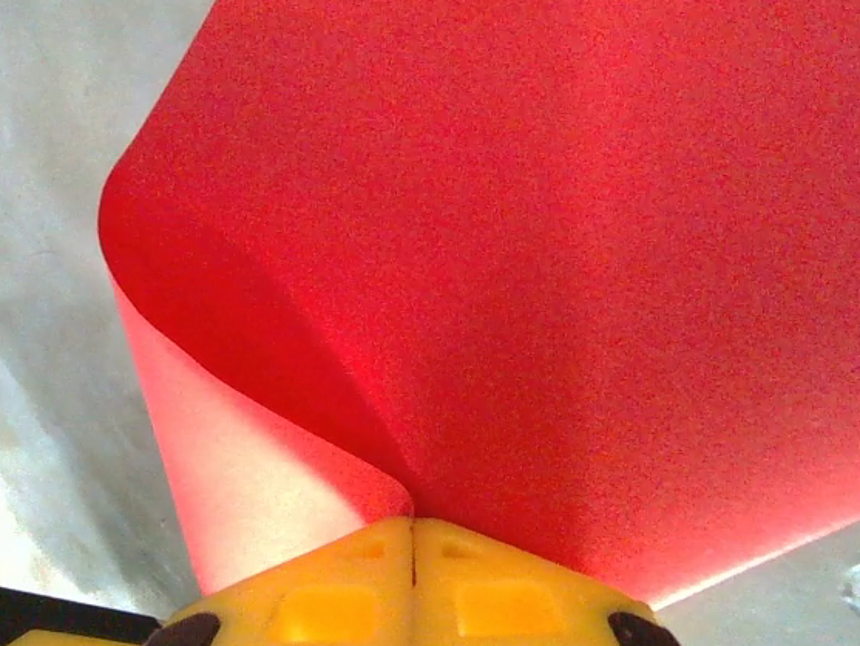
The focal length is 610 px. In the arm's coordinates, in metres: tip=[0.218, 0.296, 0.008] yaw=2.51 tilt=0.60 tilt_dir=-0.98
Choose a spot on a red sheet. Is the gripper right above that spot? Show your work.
Red sheet: pixel (522, 227)
Spot straight below the gripper: (415, 549)
Error right in the image ≈ 0.016 m
Error up in the image ≈ 0.050 m
Image right, in the arm's axes = (cos(yaw), sin(yaw)) = (cos(2.51), sin(2.51)) = (-0.807, 0.590)
Image up, in the arm's axes = (-sin(yaw), cos(yaw)) = (-0.590, -0.807)
Move = error right × image right + error up × image up = 0.016 × (-0.807, 0.590) + 0.050 × (-0.590, -0.807) = (-0.042, -0.031) m
Target = tip + move = (0.218, 0.296) + (-0.042, -0.031) = (0.176, 0.265) m
Distance to move = √((-0.042)² + (-0.031)²) = 0.052 m
Lined up (within 0.02 m)? 0.052 ≥ 0.02, so no
